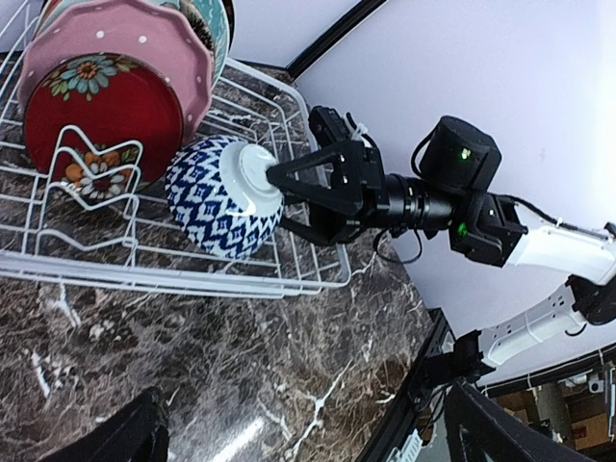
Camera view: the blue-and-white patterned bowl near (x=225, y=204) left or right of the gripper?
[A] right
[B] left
[B] left
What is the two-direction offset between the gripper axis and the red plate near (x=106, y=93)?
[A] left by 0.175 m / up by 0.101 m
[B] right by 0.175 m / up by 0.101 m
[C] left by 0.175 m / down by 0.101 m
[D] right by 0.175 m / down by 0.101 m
[A] left by 0.175 m / up by 0.101 m
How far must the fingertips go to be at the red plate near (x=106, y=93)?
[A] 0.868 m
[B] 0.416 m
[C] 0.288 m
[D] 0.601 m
[C] 0.288 m
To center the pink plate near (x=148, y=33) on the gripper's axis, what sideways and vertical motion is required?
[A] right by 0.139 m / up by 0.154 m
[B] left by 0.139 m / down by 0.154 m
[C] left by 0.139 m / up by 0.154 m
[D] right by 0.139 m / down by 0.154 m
[C] left by 0.139 m / up by 0.154 m
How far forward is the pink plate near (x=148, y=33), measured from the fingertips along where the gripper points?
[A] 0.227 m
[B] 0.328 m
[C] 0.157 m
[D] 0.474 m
[A] 0.227 m
